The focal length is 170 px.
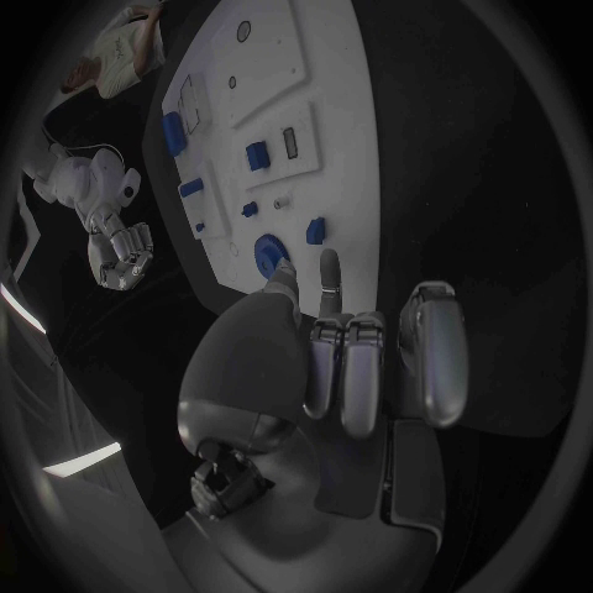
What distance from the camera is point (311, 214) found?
17.1cm

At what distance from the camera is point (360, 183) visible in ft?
0.42

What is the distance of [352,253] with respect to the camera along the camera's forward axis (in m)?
0.17

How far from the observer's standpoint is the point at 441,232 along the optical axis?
10.8 centimetres

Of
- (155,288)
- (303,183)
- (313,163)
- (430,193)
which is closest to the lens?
(430,193)

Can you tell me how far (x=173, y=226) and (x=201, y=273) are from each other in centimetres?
17.8

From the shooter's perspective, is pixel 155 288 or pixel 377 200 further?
pixel 155 288

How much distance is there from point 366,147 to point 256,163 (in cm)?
10.4

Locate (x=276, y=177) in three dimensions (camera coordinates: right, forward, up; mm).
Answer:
(-24, 161, 103)

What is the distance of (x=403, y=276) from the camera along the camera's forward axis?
0.487ft

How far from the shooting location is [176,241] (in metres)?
0.50

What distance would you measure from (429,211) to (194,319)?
1.40 m

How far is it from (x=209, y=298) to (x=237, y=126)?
0.49 meters

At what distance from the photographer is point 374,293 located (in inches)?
6.85

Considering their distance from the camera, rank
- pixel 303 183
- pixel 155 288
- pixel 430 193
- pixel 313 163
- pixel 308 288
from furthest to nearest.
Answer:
1. pixel 155 288
2. pixel 308 288
3. pixel 303 183
4. pixel 313 163
5. pixel 430 193

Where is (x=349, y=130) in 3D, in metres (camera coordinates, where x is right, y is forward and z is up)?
(0.042, 0.108, 0.111)

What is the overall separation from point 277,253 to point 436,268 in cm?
18.2

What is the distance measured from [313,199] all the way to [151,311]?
4.982ft

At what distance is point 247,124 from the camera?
0.15 m

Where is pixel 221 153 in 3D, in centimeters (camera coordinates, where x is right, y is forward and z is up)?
(-10.9, 19.1, 16.5)

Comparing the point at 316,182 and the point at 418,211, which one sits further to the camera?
the point at 316,182

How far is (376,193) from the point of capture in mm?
124

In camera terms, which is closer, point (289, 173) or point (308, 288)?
point (289, 173)
